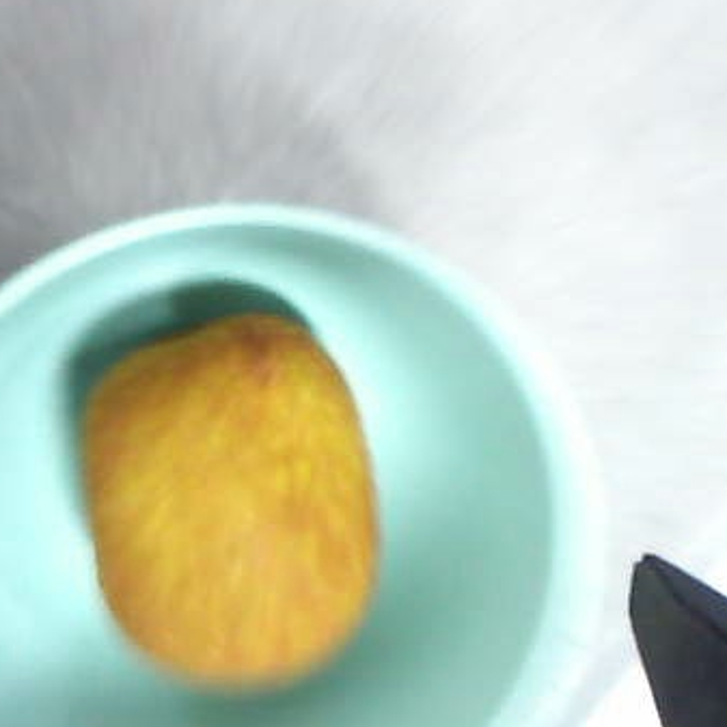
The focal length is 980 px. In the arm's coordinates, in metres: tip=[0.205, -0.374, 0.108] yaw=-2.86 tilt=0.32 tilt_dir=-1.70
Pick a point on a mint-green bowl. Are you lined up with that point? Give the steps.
Mint-green bowl: at (492, 479)
Going straight down, the gripper lands at: (263, 507)
Offset right in the image ≈ 0.044 m
Offset up in the image ≈ 0.002 m
Image right, in the arm's axes = (cos(yaw), sin(yaw)) = (cos(-2.86), sin(-2.86)) = (-0.961, -0.278)
Image up, in the arm's axes = (-sin(yaw), cos(yaw)) = (0.278, -0.961)
Move = offset right × image right + offset up × image up = 0.044 × (-0.961, -0.278) + 0.002 × (0.278, -0.961) = (-0.042, -0.014) m
Target = tip + move = (0.205, -0.374) + (-0.042, -0.014) = (0.163, -0.388) m
Length of the move = √((-0.042)² + (-0.014)²) = 0.044 m
Lined up (within 0.02 m)? 0.044 ≥ 0.02, so no
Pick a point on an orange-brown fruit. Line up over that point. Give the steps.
Orange-brown fruit: at (231, 492)
Going straight down, the gripper lands at: (263, 507)
Offset right in the image ≈ -0.005 m
Offset up in the image ≈ 0.003 m
Image right, in the arm's axes = (cos(yaw), sin(yaw)) = (cos(-2.86), sin(-2.86)) = (-0.961, -0.278)
Image up, in the arm's axes = (-sin(yaw), cos(yaw)) = (0.278, -0.961)
Move = offset right × image right + offset up × image up = -0.005 × (-0.961, -0.278) + 0.003 × (0.278, -0.961) = (0.006, -0.001) m
Target = tip + move = (0.205, -0.374) + (0.006, -0.001) = (0.211, -0.375) m
Length of the move = √(0.006² + (-0.001)²) = 0.006 m
Lined up to begin with (within 0.02 m)? 0.006 < 0.02, so yes
